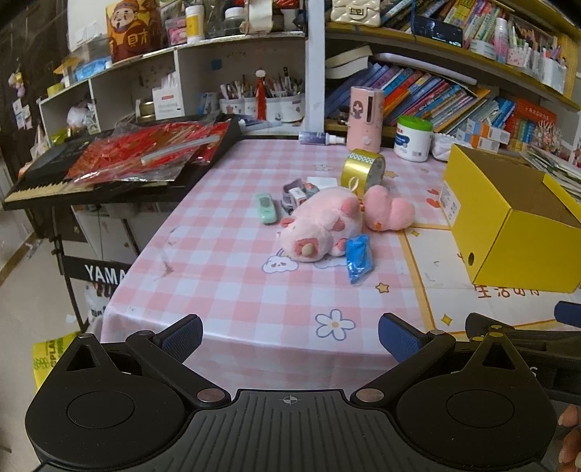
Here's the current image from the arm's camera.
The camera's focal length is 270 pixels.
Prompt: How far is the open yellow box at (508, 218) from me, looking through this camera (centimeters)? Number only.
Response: 22.6

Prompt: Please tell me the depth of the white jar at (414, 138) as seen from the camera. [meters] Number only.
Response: 0.561

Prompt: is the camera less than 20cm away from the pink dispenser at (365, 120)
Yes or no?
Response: no

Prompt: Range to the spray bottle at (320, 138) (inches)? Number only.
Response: 25.5

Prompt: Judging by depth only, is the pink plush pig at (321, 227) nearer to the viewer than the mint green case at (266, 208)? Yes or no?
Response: yes

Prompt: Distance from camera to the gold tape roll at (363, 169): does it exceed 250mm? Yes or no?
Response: yes

